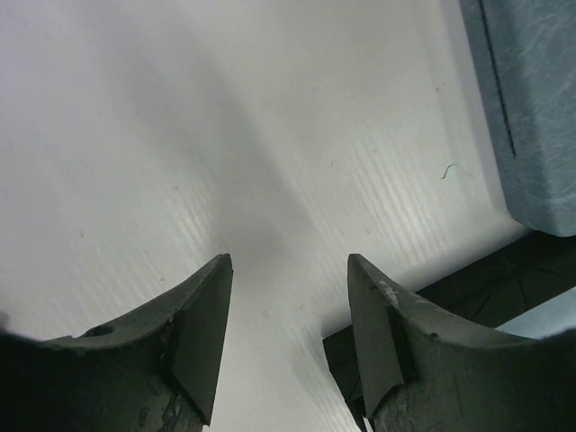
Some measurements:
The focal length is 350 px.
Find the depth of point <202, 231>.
7.1 inches, roughly.
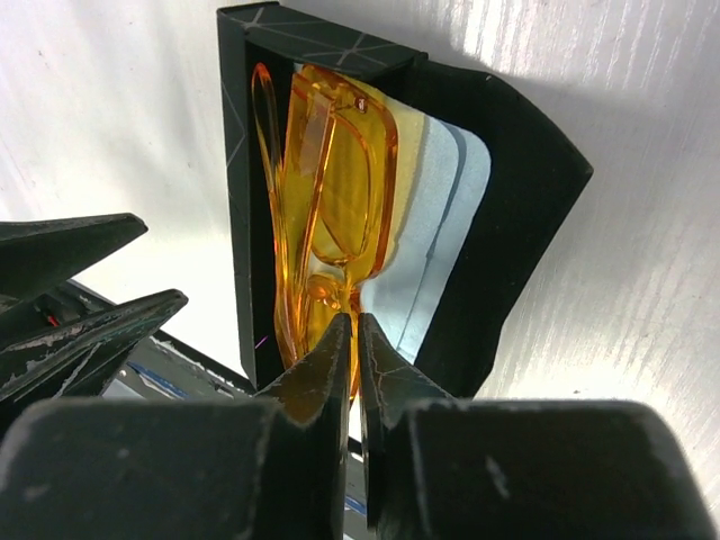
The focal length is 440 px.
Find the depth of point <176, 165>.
8.1 inches, roughly.
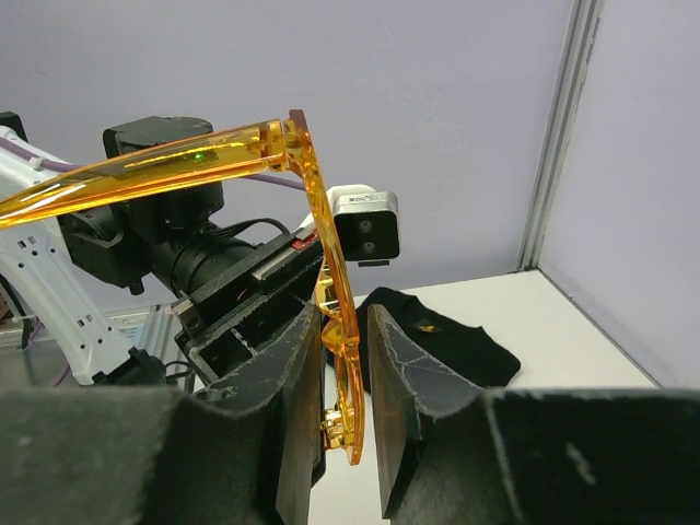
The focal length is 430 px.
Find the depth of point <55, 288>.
18.5 inches, roughly.
